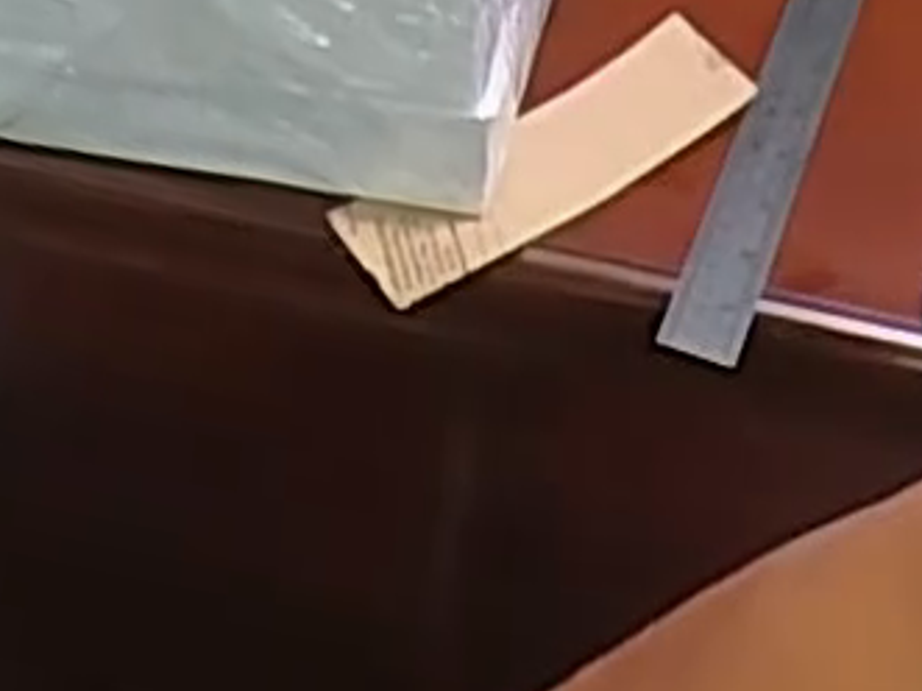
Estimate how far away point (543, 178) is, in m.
0.675
